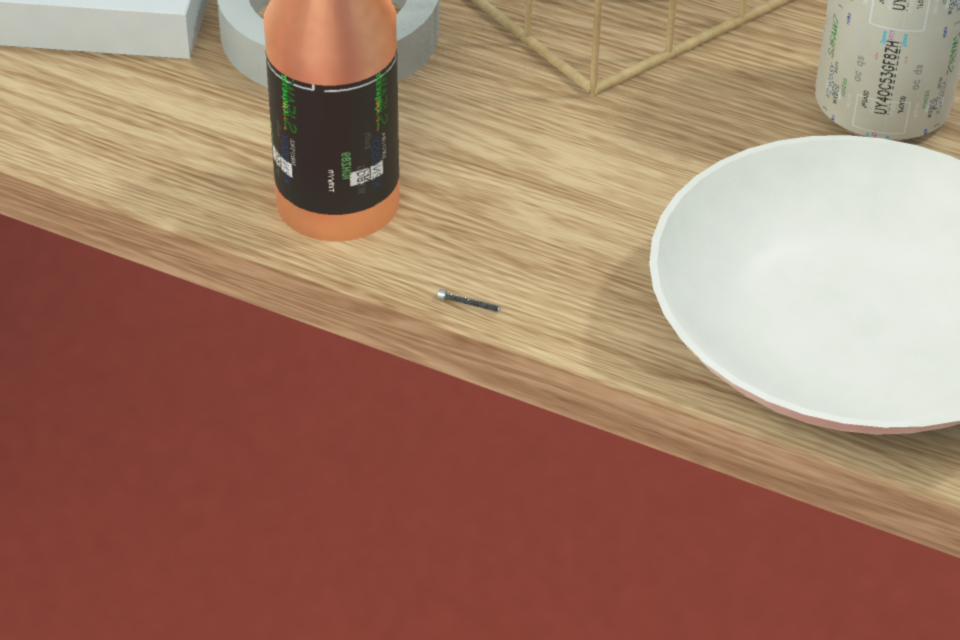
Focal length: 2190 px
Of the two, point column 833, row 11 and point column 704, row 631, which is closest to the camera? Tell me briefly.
Closer: point column 833, row 11
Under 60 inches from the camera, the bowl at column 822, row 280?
Yes
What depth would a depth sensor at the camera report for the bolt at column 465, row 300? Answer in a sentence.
The depth is 36 inches.
